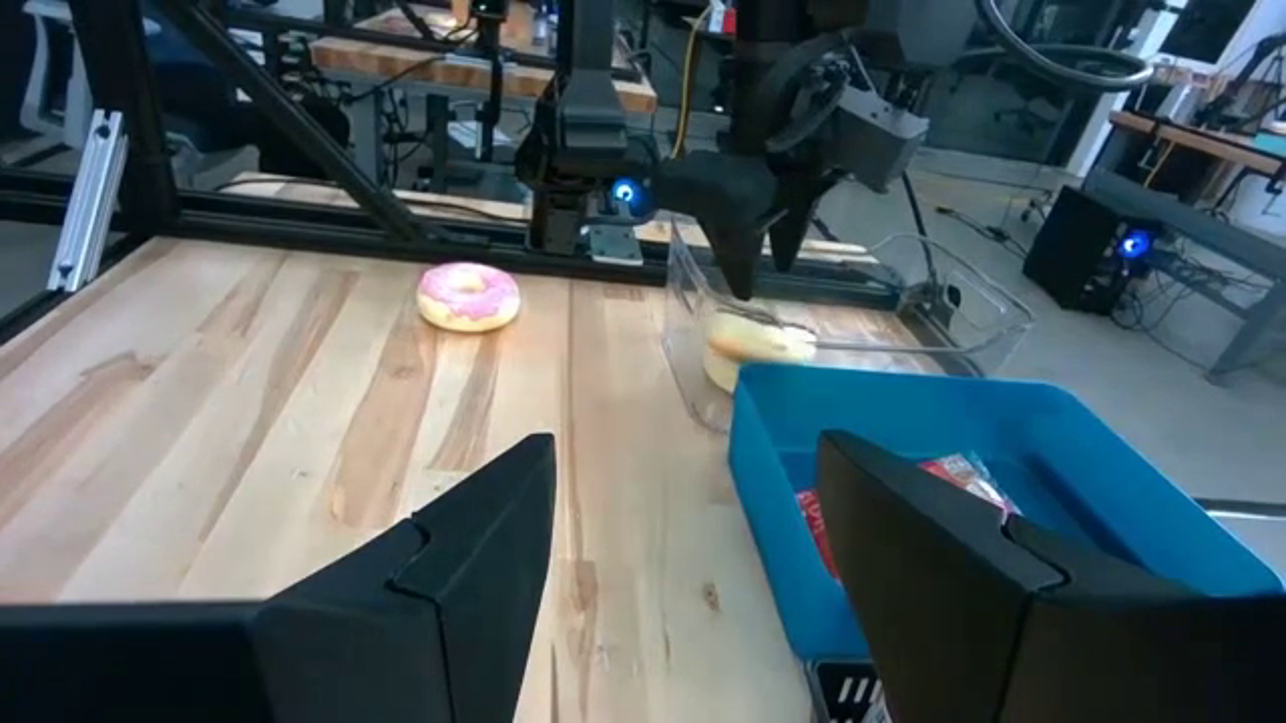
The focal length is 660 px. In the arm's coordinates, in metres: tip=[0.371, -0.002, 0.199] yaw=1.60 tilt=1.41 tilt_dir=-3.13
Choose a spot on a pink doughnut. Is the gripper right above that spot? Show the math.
Pink doughnut: pixel (469, 298)
Going straight down, the gripper lands: below the picture
Gap right in the picture ≈ -0.133 m
Gap up in the picture ≈ 0.394 m
Picture right, in the arm's axes = (cos(yaw), sin(yaw)) = (cos(1.60), sin(1.60)) = (-0.029, 1.000)
Picture up, in the arm's axes = (-sin(yaw), cos(yaw)) = (-1.000, -0.029)
Move = gap right × picture right + gap up × picture up = -0.133 × (-0.029, 1.000) + 0.394 × (-1.000, -0.029) = (-0.390, -0.144) m
Goal = tip + move = (0.371, -0.002) + (-0.390, -0.144) = (-0.019, -0.146) m
Length of the move = √((-0.390)² + (-0.144)²) = 0.416 m
Lined up (within 0.02 m)? 0.416 ≥ 0.02, so no
